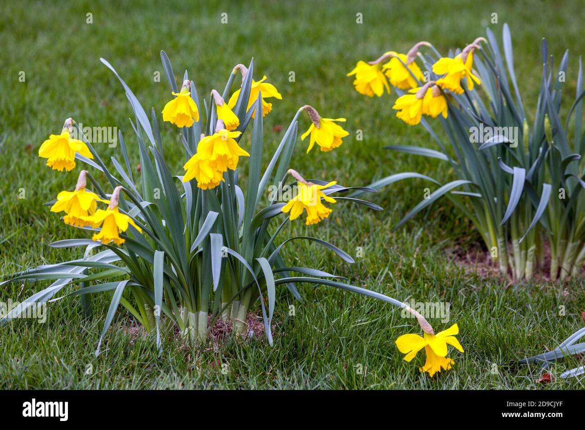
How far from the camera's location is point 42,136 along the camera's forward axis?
3.83 meters

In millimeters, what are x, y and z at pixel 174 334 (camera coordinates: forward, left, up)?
(2225, 444, -453)

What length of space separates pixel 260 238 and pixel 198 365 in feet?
1.66

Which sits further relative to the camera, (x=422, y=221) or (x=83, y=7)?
(x=83, y=7)

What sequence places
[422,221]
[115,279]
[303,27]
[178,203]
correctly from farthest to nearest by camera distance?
[303,27]
[422,221]
[115,279]
[178,203]

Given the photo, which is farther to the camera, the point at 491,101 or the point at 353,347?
the point at 491,101

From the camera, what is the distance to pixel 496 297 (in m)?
2.67

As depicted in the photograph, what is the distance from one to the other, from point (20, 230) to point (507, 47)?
2.61 meters

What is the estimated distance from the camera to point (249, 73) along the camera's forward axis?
78.7 inches

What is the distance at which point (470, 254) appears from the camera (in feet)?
10.8

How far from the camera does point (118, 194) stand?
5.68ft

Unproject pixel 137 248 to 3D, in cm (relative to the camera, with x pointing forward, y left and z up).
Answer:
(200, 53, -11)

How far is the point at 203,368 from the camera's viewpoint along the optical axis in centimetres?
208

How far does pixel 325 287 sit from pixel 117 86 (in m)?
2.93

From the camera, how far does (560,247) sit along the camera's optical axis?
2957 mm

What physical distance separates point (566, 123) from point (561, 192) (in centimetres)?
33

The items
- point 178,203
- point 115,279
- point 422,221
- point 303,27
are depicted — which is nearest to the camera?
point 178,203

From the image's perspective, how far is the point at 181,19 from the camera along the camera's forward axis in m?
6.15

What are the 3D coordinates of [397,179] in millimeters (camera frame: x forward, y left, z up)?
(3014, -538, 181)

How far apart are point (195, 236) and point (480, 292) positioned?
139 centimetres

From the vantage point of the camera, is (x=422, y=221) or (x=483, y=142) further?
(x=422, y=221)

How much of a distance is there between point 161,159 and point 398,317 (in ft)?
3.76

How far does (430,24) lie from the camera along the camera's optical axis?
255 inches
